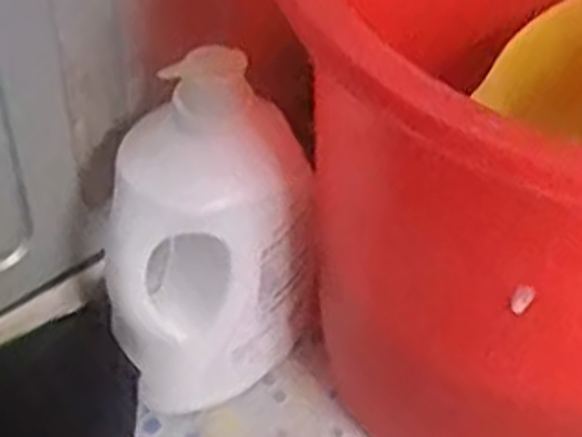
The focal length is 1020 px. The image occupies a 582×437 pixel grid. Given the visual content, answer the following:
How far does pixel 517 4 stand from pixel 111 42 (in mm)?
400

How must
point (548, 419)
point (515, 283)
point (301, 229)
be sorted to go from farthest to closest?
point (301, 229), point (548, 419), point (515, 283)

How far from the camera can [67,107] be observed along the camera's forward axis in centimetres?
77.5

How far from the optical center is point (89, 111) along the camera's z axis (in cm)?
79.1

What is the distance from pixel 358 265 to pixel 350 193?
7.5cm

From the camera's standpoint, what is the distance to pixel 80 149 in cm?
80.6

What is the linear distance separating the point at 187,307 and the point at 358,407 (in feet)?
0.633

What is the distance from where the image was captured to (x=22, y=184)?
0.783m

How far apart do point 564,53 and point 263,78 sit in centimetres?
25.1

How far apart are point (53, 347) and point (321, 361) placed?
0.255 metres

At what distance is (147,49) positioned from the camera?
78.7 centimetres

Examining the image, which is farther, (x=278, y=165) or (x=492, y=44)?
(x=492, y=44)

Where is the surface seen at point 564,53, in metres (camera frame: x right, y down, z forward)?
(0.226, -0.137, 0.851)

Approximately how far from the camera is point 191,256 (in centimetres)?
80.4

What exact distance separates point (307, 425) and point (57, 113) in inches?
14.22

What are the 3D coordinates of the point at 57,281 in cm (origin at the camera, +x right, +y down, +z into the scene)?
(-20.1, 5.5, 86.9)

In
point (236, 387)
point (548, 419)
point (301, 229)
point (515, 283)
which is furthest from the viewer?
point (236, 387)

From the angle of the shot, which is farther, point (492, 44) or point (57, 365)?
point (492, 44)

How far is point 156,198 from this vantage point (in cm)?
77.6

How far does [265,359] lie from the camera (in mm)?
926

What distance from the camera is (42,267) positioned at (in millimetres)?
845

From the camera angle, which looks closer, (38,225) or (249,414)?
(38,225)

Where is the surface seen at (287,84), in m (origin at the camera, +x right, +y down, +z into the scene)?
(-0.003, -0.117, 0.885)
